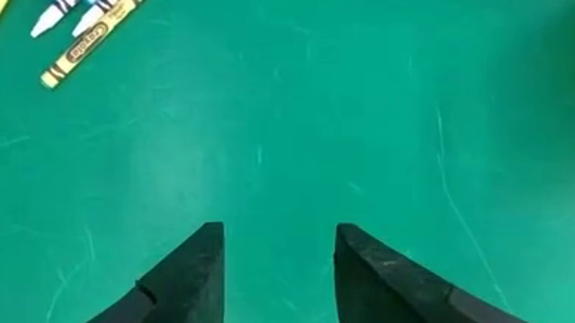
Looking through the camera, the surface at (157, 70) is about 26.0 cm away.
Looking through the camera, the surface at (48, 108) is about 25.2 cm away.
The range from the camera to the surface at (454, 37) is 27.8 cm.
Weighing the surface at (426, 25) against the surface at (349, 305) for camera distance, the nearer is the surface at (349, 305).
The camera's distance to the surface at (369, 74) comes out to 27.1 cm.
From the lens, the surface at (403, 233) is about 26.2 cm away.
